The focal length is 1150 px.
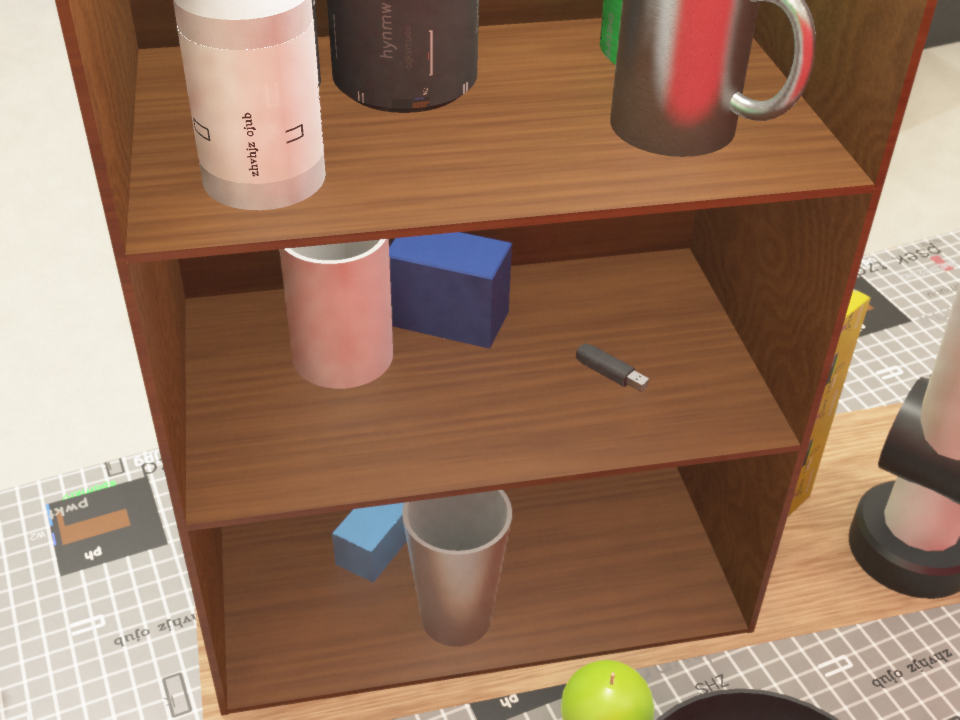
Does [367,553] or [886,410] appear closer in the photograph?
[367,553]

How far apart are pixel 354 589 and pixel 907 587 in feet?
1.34

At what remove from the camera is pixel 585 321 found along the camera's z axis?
796mm

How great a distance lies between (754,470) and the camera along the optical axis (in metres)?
0.79

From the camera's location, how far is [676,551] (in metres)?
0.88

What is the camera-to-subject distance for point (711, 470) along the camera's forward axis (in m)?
0.87

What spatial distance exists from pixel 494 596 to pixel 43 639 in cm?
32.2

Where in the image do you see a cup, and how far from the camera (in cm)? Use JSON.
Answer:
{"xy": [457, 575], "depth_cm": 74.9}

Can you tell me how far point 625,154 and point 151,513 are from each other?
50.8 centimetres

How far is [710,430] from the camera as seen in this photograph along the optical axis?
717 mm

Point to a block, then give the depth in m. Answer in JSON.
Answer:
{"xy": [450, 286], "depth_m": 0.747}

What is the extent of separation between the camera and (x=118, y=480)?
3.070 ft

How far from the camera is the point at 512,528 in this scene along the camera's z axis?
2.947ft

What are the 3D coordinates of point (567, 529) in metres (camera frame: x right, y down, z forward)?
(0.068, 0.132, 0.899)

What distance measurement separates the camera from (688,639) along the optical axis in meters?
0.82

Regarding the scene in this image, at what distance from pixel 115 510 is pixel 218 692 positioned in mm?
216

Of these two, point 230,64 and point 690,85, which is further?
point 690,85

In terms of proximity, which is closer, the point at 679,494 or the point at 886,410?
the point at 679,494

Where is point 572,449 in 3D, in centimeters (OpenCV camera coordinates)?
(5.6, 5.4, 70.2)
